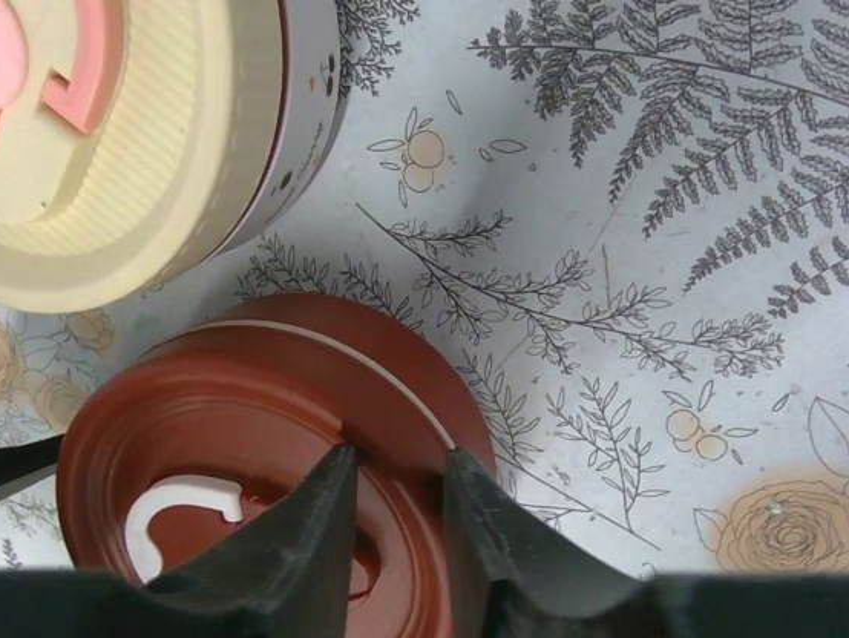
(1) How far across, left or right, is the white C-shaped handle seen at (199, 491) from the jaws (cm)?
Solution: left: 4.7
